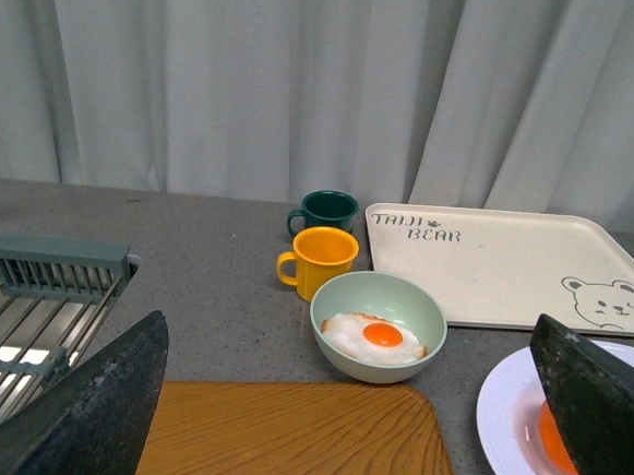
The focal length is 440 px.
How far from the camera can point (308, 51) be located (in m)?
0.608

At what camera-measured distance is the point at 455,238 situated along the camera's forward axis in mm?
667

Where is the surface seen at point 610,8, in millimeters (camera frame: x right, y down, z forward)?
(361, -282, 549)

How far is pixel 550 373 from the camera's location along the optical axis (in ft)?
0.304

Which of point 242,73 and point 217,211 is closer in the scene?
point 242,73

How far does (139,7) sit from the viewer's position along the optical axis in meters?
0.591

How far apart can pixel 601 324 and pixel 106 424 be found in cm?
60.1

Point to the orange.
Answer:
[555, 439]

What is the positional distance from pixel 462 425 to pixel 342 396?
11.4cm

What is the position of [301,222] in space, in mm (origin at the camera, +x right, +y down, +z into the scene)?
(-23, -23, 656)

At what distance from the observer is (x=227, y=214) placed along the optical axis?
0.696 m

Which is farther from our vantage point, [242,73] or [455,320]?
[242,73]

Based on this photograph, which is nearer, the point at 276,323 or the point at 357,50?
the point at 276,323

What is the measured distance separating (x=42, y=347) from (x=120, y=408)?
0.543 metres

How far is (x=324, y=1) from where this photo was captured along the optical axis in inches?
22.45

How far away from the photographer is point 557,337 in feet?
0.298

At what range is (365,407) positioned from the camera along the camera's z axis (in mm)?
392

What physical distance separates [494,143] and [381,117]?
0.182 metres
